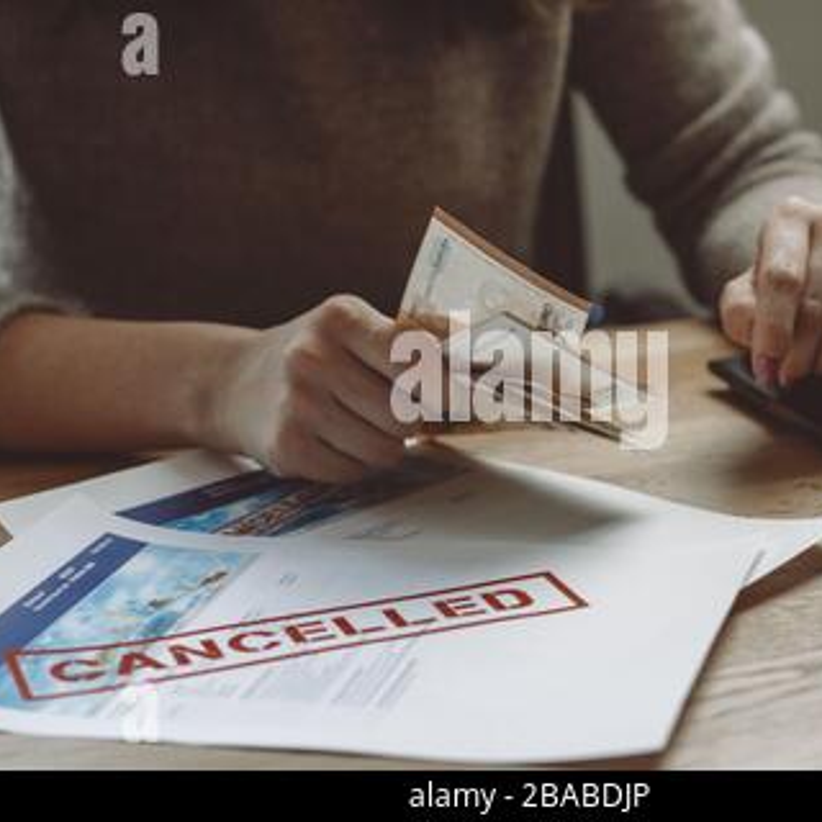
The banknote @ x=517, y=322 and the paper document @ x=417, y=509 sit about 81 millimetres from each other.
